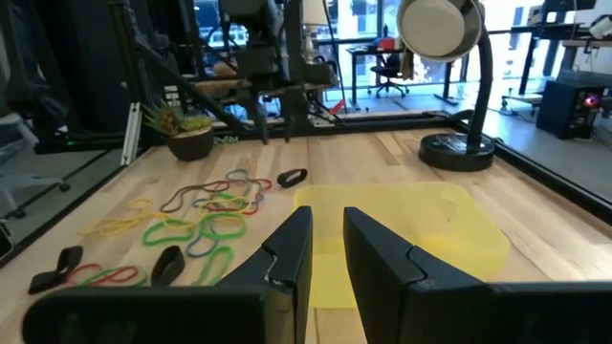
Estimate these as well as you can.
Q: How far back from the lens is the spot at x=593, y=60? I need it in m. Format: JSON
A: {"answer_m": 2.94}
Q: What depth does the camera see the spot at x=587, y=202 at? I need it in m. Format: JSON
A: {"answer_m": 0.40}
Q: Distance of the spot at x=593, y=60 relative to the spot at x=587, y=202? I need it in m. Format: JSON
A: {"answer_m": 3.66}
Q: camera to the spot at x=557, y=28 distance pls
I need it in m. Format: JSON
A: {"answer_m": 3.20}
Q: Looking at this photo, what's the depth of the spot at x=51, y=250? I need it in m. Format: JSON
A: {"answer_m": 0.39}
Q: From the camera's point of view, which is nearer: the spot at x=71, y=24 or the spot at x=243, y=102? Format: JSON
A: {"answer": "spot at x=243, y=102"}
